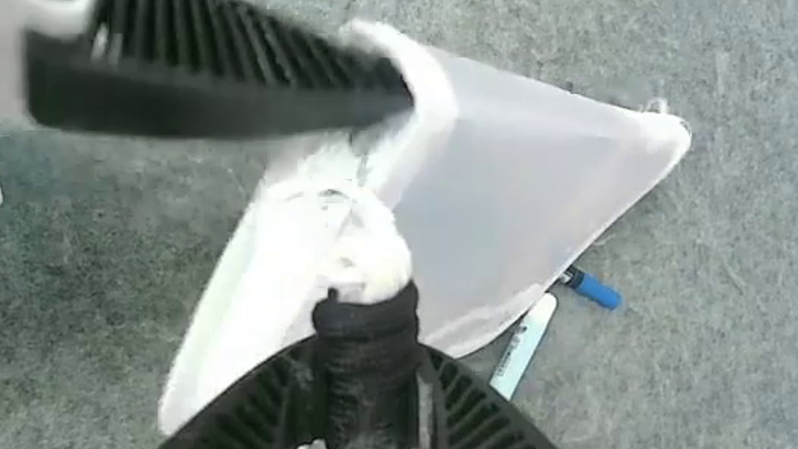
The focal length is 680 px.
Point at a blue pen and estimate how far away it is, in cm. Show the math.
Location: (593, 293)
Opposite edges: (566, 273), (620, 305)
Apparent size = √((620 - 566)² + (305 - 273)²) = 63 px
True size ≈ 3.5 cm
Distance = focal length × true size / apparent size = 680 × 3.5 / 63 = 37.8 cm
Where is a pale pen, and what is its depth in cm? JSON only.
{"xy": [524, 340], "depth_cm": 34.2}
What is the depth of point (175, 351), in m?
0.29
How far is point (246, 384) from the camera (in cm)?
11.4
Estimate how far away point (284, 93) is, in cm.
12.3
